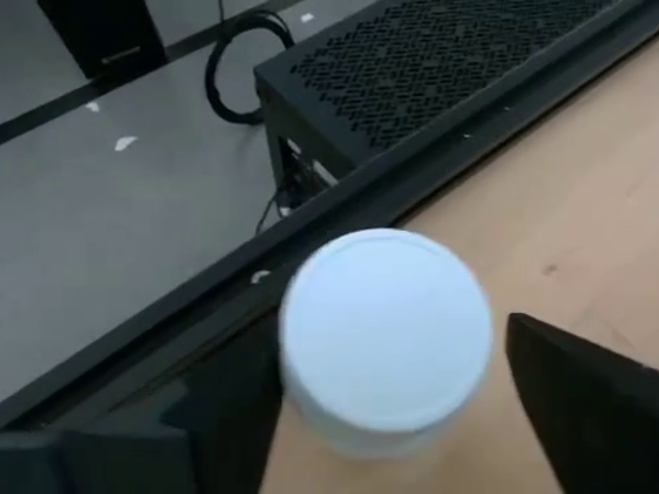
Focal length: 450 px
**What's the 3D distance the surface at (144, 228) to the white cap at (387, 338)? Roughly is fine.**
107 cm

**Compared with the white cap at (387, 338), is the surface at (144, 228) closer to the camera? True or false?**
False

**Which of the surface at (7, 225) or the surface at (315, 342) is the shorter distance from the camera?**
The surface at (315, 342)

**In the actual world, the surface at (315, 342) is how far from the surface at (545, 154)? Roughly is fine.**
14 cm

